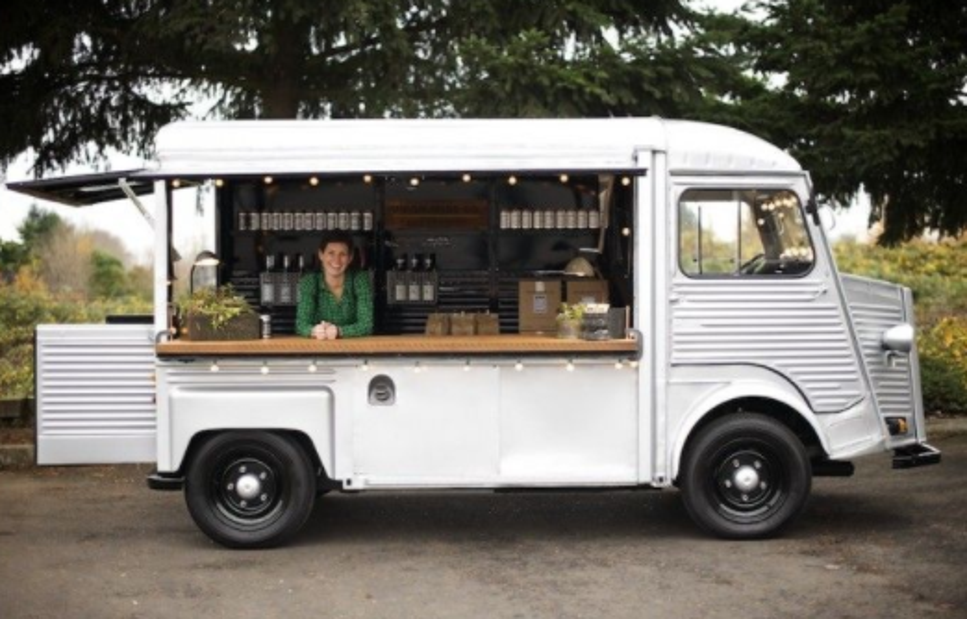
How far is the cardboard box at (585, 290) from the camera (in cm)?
1077.3
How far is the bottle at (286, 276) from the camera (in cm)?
1113.3
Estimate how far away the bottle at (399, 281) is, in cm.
1122.7
